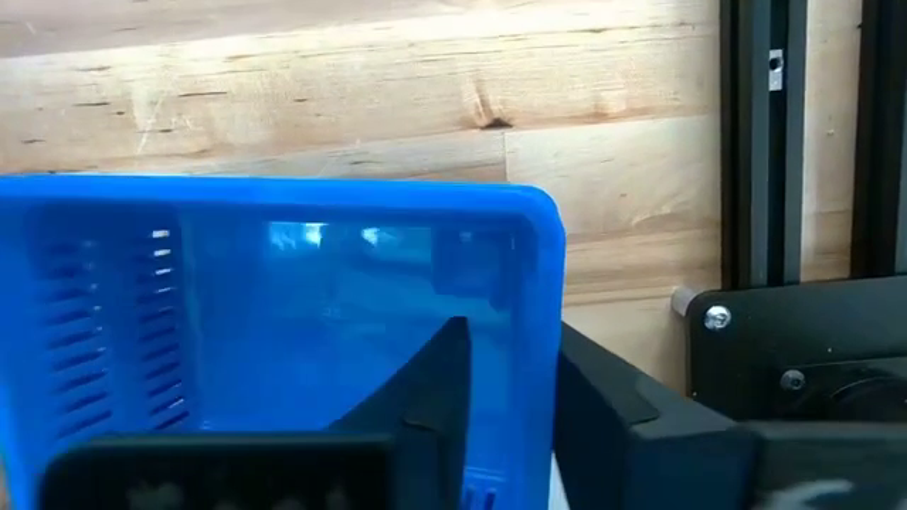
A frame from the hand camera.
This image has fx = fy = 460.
From the jaws, how far left or right is the blue basket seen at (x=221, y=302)? (in cm) Digits only. Use signs: + is left.
10.6
Report the distance the blue basket lies ahead of the fingertips along the gripper's heading. (in cm) Digits only.
7.0
